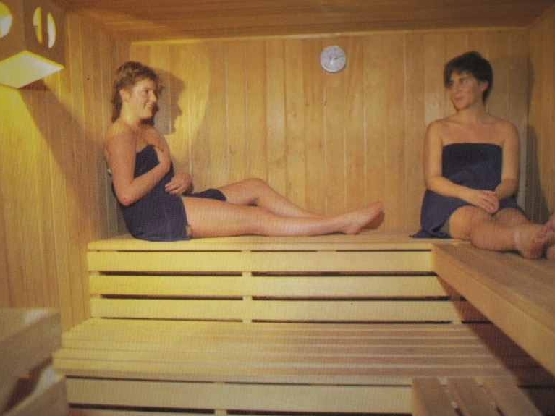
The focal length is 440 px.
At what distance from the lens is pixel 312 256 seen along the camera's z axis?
1906 millimetres

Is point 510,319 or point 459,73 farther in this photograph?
point 459,73

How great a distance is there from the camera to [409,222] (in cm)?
256

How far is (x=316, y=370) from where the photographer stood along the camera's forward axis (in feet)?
4.70

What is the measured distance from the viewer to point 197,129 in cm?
263

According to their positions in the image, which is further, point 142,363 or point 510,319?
point 142,363

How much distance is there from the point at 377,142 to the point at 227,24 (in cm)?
106

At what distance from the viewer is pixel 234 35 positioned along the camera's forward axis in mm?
2495

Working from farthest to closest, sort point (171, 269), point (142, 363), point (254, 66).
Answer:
point (254, 66) > point (171, 269) > point (142, 363)

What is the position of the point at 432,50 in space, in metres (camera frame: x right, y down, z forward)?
(0.88, -0.90, 2.48)

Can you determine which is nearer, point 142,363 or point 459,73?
point 142,363

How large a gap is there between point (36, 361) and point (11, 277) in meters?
0.96

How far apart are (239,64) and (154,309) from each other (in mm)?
1468

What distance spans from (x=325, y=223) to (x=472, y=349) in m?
0.84

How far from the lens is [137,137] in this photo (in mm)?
2217

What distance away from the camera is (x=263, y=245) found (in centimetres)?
194

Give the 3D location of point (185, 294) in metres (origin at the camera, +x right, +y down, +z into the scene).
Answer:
(-0.41, 0.38, 1.96)

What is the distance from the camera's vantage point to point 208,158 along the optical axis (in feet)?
8.68

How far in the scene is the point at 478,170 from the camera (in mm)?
2134

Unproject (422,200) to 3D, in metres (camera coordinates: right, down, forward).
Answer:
(0.79, -0.04, 2.39)

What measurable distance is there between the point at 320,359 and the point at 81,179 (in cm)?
133

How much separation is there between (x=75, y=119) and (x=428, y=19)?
1813 mm

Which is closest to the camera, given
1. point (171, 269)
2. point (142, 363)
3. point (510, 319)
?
point (510, 319)
